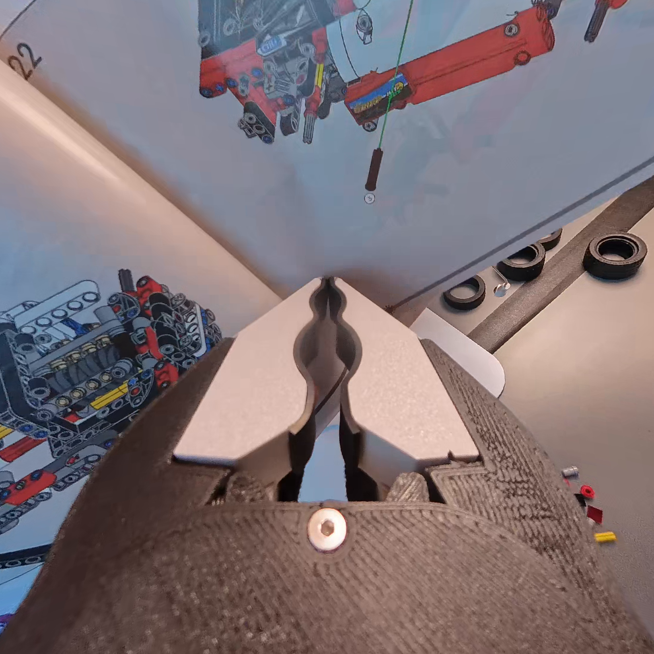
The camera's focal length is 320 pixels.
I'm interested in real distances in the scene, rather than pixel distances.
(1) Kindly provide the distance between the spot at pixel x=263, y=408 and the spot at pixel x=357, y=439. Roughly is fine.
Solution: 2 cm
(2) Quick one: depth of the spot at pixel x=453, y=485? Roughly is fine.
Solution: 6 cm
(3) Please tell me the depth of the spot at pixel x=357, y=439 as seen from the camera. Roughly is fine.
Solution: 7 cm
